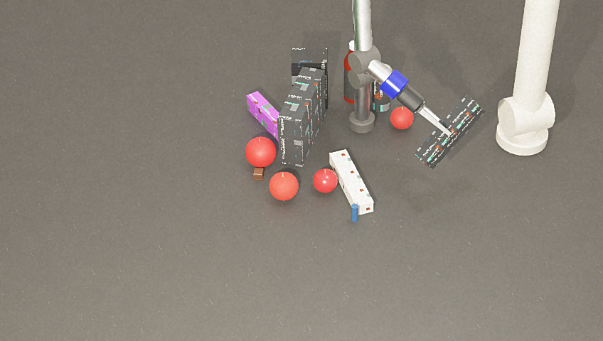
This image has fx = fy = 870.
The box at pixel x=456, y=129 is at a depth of 2.02 meters.
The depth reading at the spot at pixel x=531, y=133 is 2.26 meters.
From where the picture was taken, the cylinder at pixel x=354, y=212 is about 2.11 meters away.
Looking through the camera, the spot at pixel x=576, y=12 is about 2.75 meters away.
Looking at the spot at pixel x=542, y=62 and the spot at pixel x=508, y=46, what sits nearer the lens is the spot at pixel x=542, y=62.
